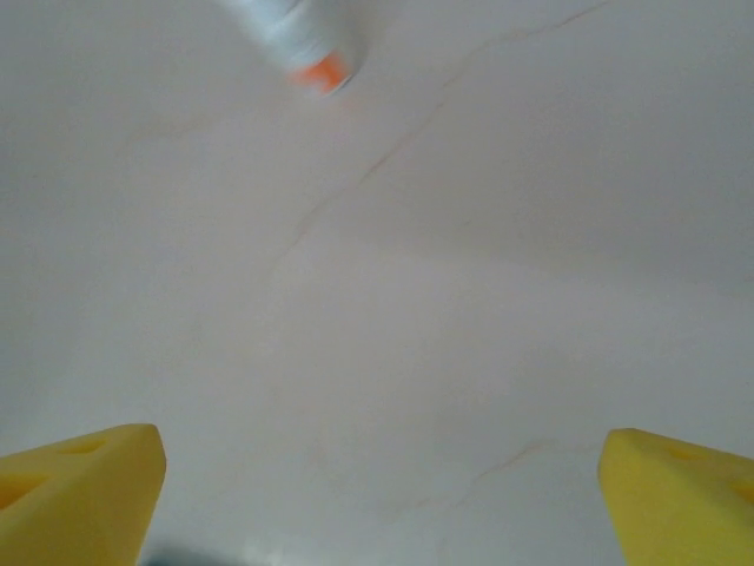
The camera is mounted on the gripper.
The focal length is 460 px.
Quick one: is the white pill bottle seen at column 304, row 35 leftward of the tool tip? Yes
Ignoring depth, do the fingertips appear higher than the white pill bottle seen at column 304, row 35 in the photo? No.
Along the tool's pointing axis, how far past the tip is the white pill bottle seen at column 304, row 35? I'd say 19.3 cm.
